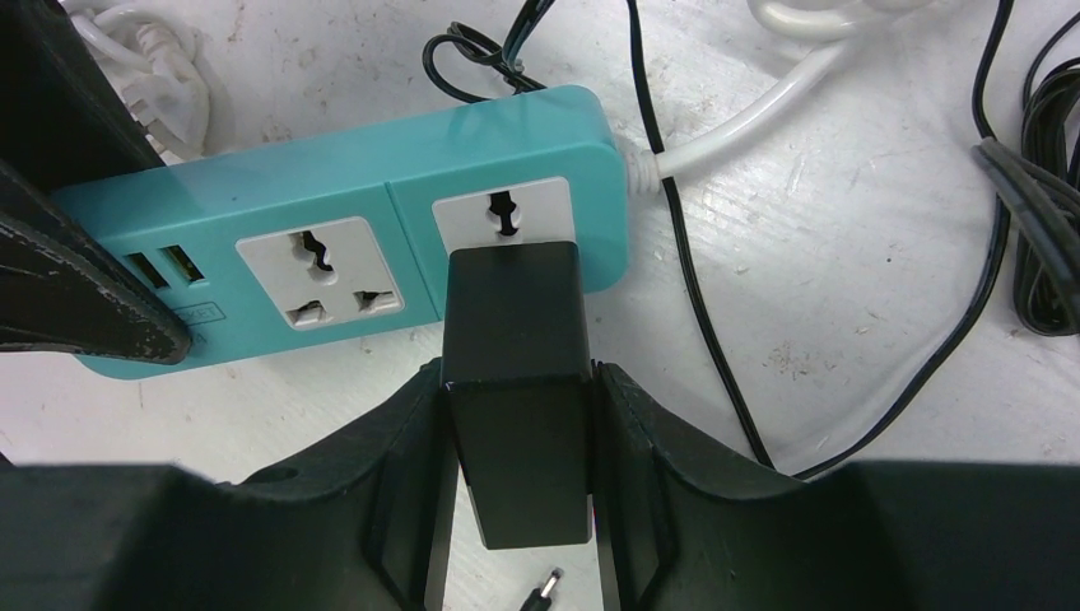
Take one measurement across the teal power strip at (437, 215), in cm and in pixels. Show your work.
Physical size ~ 12.3 cm
Endpoints: (136, 274), (624, 180)
Size in the image = sqrt((624 - 136)**2 + (274 - 180)**2) = 497 px
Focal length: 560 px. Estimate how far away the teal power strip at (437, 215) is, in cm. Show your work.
Depth = focal length * physical size / size in the image = 560 * 12.3 / 497 = 13.9 cm
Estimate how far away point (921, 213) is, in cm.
15.2
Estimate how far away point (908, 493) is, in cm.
3.3
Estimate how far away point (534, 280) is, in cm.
13.0
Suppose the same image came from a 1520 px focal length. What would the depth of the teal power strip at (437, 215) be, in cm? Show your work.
Depth = focal length * physical size / size in the image = 1520 * 12.3 / 497 = 37.6 cm
